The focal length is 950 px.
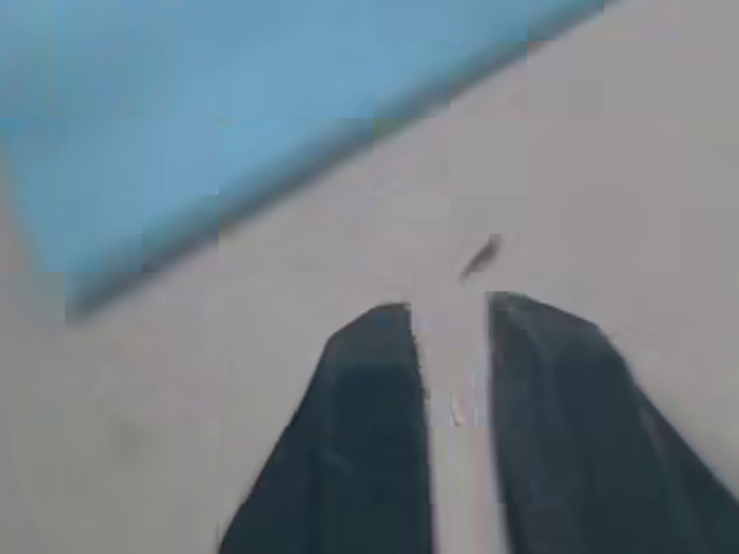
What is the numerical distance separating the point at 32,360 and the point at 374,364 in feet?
0.30

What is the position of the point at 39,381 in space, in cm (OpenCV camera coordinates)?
(-5.4, 1.7, 15.4)

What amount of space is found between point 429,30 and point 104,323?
0.08 meters

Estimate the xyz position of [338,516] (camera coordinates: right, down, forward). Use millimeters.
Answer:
(-2, 17, 66)

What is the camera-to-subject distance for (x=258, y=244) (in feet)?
0.50

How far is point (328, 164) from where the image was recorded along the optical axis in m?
0.16

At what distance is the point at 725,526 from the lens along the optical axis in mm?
69

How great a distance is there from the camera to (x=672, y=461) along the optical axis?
7.2 cm

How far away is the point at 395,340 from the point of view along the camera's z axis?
0.331 ft

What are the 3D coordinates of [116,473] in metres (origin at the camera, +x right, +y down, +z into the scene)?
(-0.037, 0.029, 0.139)

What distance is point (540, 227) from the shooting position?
137 millimetres

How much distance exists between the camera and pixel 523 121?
15.1cm

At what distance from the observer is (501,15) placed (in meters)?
0.16

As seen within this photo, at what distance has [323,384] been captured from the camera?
0.264 feet

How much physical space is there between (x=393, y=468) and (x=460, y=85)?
0.336ft
